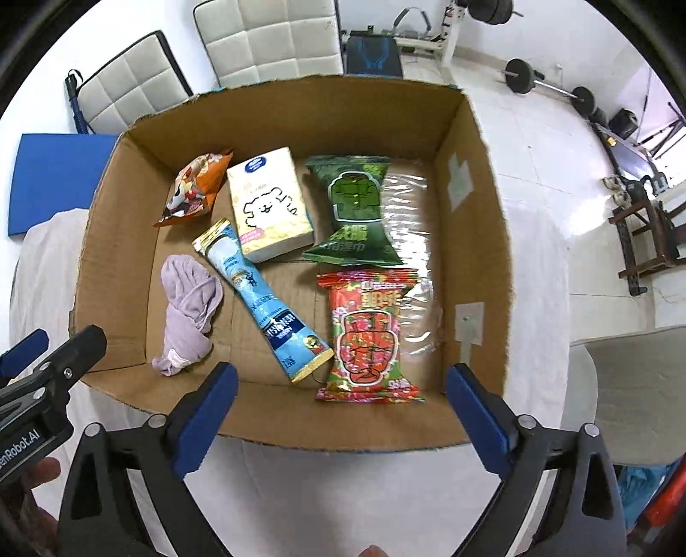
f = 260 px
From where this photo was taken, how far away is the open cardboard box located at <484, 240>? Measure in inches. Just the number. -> 6.3
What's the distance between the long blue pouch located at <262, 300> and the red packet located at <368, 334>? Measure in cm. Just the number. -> 9.3
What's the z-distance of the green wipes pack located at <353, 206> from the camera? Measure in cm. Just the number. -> 19.5
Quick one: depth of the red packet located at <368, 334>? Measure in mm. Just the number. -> 199
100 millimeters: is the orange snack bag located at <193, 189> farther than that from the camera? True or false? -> True.
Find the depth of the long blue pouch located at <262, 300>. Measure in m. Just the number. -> 0.217
